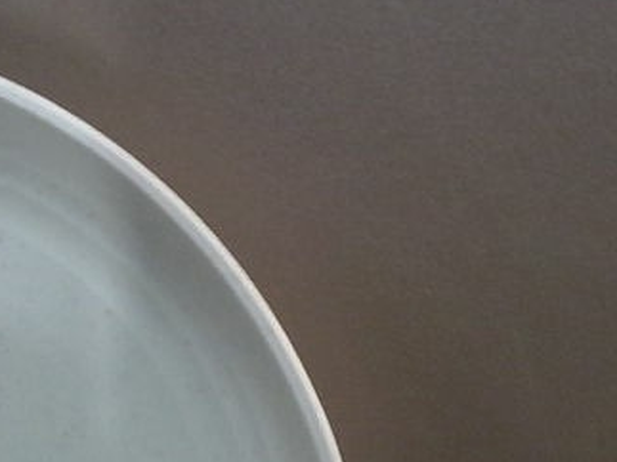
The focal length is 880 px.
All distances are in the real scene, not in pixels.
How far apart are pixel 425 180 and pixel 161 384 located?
0.207ft

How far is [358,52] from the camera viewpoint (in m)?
0.169

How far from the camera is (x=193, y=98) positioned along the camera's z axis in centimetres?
17.2

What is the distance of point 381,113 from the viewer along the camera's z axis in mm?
170

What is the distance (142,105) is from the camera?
6.79 inches

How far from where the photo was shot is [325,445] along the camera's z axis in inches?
5.71

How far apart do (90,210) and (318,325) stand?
49 millimetres

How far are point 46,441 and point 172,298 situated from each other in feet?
0.126

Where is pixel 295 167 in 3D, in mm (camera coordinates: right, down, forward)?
(-3, -12, 172)

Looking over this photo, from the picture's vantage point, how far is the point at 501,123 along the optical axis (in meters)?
0.169

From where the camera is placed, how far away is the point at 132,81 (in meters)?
0.172

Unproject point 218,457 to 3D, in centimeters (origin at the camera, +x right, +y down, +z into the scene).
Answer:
(-1.7, 4.2, 16.5)

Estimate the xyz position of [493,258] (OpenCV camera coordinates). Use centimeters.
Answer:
(3.5, 0.5, 17.0)

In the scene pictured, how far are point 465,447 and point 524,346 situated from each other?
2.3cm

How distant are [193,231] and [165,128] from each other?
33 mm

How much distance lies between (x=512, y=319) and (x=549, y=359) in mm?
10

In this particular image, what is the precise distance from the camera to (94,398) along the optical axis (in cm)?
16.8

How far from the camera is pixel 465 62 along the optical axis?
0.168m
